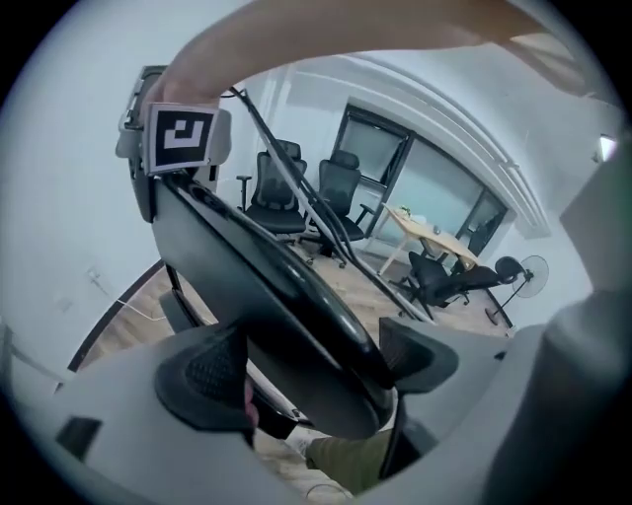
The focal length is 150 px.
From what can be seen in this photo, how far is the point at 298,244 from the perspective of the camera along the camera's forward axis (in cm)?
185.3

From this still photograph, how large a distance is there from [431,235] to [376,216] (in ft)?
3.214

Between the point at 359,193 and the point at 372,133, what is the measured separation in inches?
35.55

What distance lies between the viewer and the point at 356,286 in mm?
1541

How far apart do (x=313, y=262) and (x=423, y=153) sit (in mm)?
2199

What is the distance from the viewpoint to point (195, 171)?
132 mm

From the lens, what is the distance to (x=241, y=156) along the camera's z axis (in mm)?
1691

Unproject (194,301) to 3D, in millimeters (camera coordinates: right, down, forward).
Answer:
(-879, 371, 882)

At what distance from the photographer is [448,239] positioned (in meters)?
1.499

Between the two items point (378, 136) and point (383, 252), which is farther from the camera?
point (383, 252)

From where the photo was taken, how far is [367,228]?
233.7cm

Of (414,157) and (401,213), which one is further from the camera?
(414,157)

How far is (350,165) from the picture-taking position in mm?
1520

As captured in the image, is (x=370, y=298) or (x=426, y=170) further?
(x=426, y=170)

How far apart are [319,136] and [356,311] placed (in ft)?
6.281

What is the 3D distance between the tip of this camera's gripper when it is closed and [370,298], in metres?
1.523

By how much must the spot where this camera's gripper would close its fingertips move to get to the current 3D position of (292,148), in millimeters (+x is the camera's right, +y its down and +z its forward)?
(-232, -1112, 1241)

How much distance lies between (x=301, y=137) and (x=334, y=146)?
1.325 ft

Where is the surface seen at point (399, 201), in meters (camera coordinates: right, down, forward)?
(1.305, -0.757, 2.049)

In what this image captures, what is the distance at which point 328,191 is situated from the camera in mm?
1597

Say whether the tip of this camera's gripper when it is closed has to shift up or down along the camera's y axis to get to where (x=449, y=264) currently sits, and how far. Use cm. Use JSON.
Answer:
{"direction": "down", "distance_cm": 25.5}

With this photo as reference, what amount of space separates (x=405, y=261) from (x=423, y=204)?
1.002m

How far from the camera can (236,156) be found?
1.587 meters

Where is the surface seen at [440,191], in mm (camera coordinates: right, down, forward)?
(2031, -951, 1878)

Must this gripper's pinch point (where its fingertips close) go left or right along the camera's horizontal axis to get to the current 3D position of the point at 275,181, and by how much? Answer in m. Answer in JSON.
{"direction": "left", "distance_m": 0.415}
